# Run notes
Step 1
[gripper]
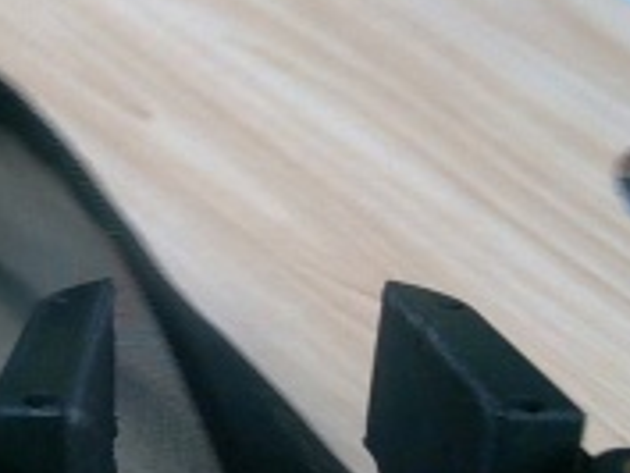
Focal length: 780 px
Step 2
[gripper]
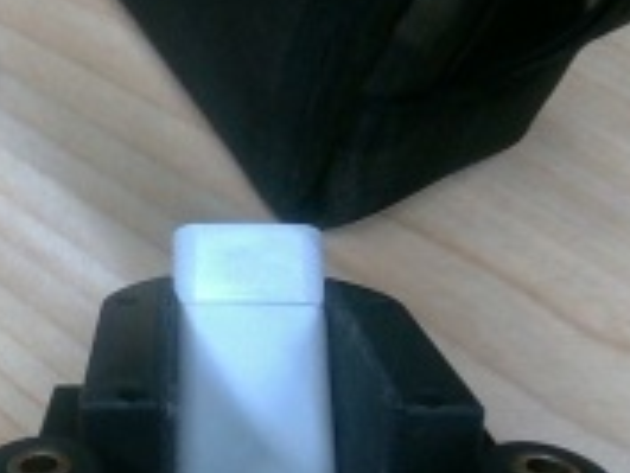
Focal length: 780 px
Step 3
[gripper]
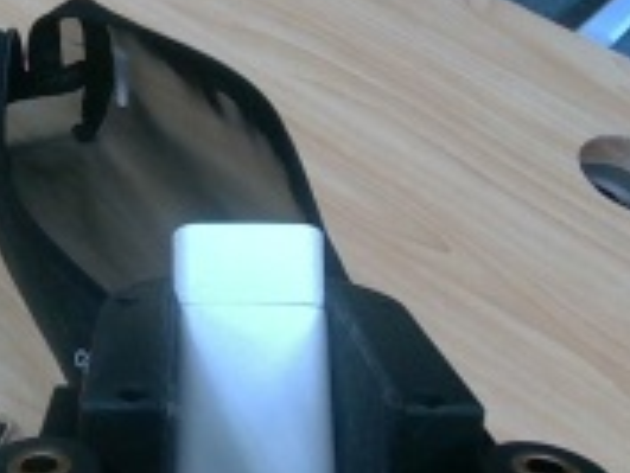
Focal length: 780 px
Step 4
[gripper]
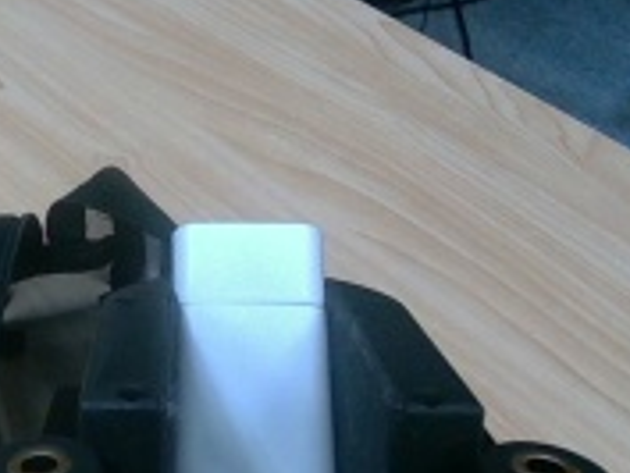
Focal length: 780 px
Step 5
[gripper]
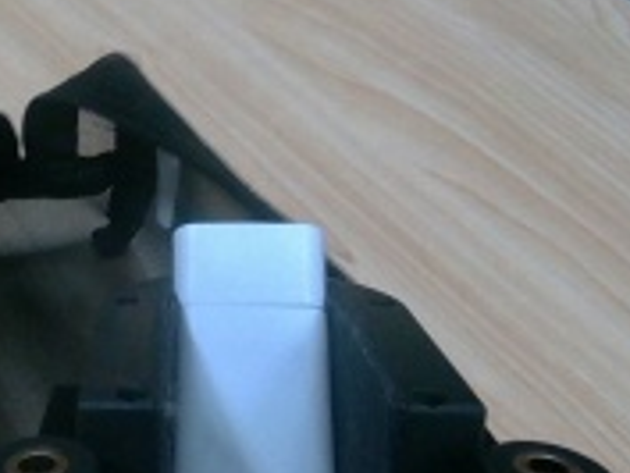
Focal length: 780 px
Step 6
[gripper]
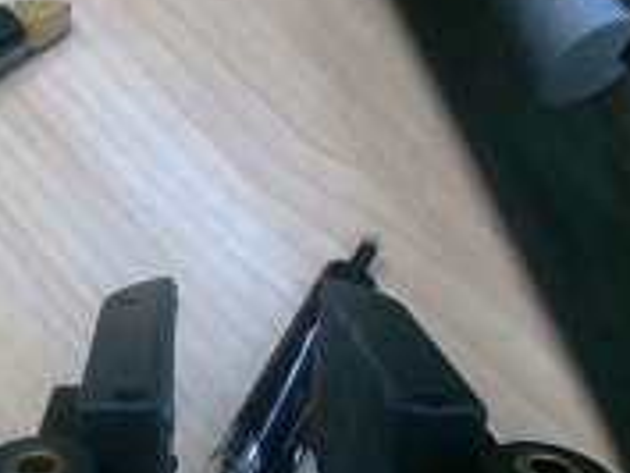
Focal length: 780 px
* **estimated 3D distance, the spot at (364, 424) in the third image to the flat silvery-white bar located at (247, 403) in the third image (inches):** 0.7
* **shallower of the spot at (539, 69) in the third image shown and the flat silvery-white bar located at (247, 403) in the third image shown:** flat silvery-white bar located at (247, 403) in the third image shown
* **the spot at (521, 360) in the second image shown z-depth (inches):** 5.1
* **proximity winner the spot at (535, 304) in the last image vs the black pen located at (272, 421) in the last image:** black pen located at (272, 421) in the last image
